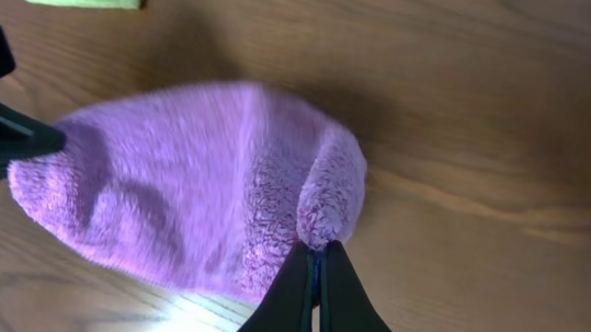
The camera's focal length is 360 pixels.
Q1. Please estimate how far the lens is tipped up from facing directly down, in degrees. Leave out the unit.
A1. 13

